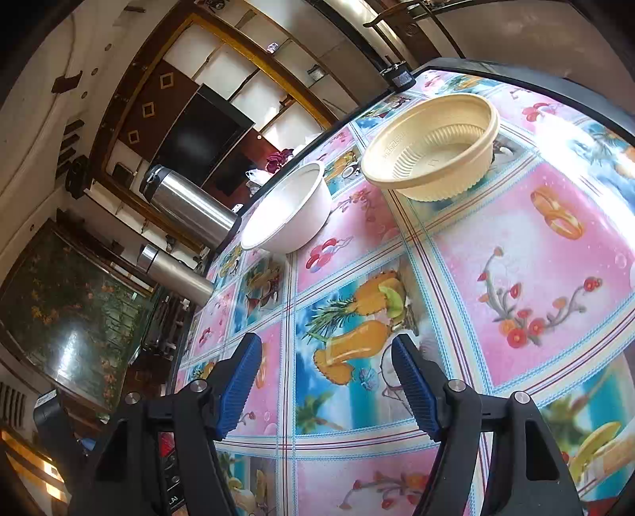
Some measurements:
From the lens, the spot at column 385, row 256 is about 20.3 centimetres away.
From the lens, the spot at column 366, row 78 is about 156.5 centimetres away.
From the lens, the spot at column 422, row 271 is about 16.9 centimetres away.
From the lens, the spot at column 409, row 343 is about 10.1 centimetres away.
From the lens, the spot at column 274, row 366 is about 22.6 centimetres away.
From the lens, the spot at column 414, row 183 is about 15.6 centimetres away.
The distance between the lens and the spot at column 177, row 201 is 52.6 centimetres.
